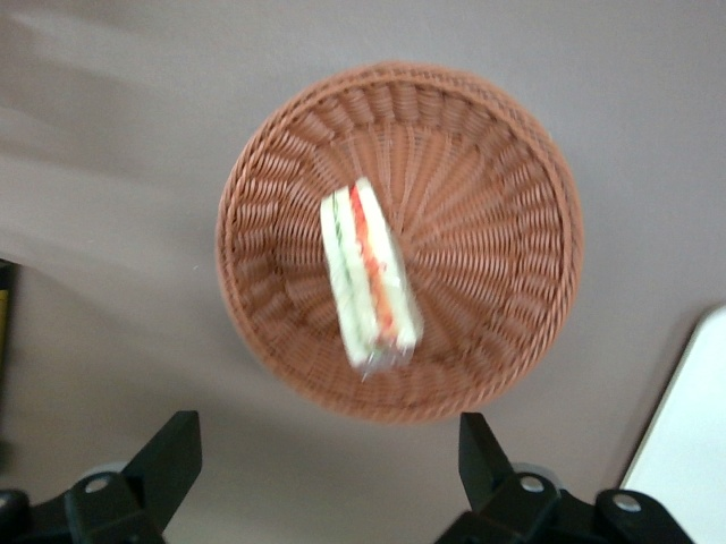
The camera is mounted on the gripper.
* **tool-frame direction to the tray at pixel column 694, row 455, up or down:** down
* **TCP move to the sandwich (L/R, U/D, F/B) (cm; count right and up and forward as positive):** [1.5, 2.7, 15.7]
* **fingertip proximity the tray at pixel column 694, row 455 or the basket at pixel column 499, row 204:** basket
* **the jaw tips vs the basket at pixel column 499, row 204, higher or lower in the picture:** lower
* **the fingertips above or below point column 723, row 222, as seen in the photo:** below
